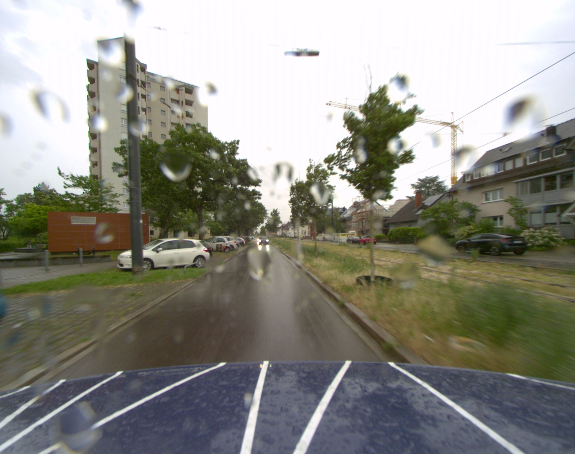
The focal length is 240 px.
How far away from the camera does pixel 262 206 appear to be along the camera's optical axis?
45087mm

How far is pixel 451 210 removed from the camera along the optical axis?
29824 millimetres

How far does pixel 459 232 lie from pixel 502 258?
10.9 m

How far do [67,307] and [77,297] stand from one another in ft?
3.98

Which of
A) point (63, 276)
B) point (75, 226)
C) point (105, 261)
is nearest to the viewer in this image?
point (63, 276)

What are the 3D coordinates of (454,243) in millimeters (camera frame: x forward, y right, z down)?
(27319, 17342, 1828)

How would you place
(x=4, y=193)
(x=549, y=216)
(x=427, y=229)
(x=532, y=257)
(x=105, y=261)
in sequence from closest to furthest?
1. (x=105, y=261)
2. (x=532, y=257)
3. (x=549, y=216)
4. (x=427, y=229)
5. (x=4, y=193)

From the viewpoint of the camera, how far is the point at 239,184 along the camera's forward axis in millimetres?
19048

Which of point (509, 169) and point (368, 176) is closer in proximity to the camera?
point (368, 176)

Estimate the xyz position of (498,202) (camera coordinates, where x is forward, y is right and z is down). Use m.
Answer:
(27.83, 21.78, -2.45)

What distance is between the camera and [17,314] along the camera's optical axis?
467cm

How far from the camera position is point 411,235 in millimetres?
37675

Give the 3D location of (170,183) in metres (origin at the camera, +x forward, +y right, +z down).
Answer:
(15.71, -7.90, -2.89)

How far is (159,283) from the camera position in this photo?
8.17 metres

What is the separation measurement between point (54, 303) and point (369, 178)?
28.1 ft

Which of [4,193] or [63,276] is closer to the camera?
[63,276]

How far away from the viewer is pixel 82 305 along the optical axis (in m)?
5.53

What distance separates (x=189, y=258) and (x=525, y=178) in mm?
30500

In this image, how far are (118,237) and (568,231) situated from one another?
3754 cm

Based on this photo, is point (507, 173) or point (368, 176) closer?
point (368, 176)

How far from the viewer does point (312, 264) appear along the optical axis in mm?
11981

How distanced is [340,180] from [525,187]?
91.4ft

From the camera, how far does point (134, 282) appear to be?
7936 mm
